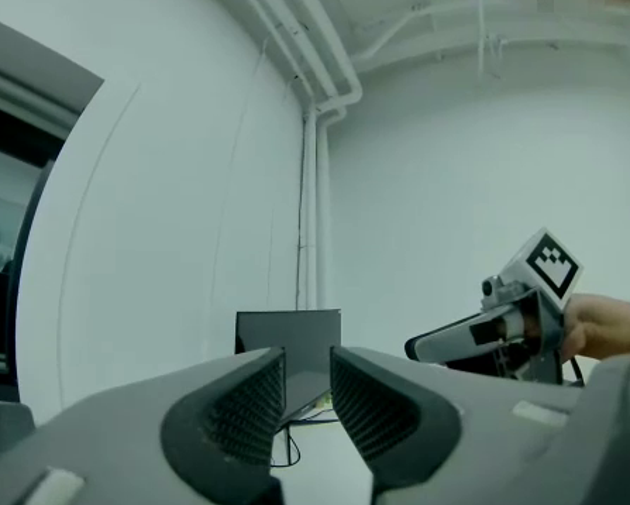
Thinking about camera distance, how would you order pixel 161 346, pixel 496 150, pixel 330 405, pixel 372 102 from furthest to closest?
1. pixel 372 102
2. pixel 496 150
3. pixel 330 405
4. pixel 161 346

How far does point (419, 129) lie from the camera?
54.98 inches

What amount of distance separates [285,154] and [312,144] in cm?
32.7

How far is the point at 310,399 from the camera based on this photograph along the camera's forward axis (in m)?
0.705

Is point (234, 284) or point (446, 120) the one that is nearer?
point (234, 284)

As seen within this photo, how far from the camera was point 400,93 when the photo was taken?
60.28 inches

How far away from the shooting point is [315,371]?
0.753 m

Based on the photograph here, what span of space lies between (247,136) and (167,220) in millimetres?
600

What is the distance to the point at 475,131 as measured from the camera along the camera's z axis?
1223mm

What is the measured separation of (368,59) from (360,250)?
1.788 m

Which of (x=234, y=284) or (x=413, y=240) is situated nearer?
(x=234, y=284)

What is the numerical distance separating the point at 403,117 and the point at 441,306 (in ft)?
4.749

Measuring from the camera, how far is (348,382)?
9.3 cm

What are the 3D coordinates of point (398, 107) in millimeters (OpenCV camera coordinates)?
(699, -1210, 1507)

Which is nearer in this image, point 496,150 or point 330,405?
point 330,405

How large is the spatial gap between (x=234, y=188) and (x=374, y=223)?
2.992 feet

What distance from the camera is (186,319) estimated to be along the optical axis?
0.578m

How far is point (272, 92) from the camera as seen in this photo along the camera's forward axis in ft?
3.755

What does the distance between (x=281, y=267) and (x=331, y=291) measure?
0.423m

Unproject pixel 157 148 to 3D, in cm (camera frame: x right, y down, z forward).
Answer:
(-48.8, -31.9, 52.6)

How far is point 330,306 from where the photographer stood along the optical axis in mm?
1277

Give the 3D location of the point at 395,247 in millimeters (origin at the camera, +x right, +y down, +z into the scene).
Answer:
(505, -30, 1288)

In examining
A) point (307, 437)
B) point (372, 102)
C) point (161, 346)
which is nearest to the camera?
point (161, 346)
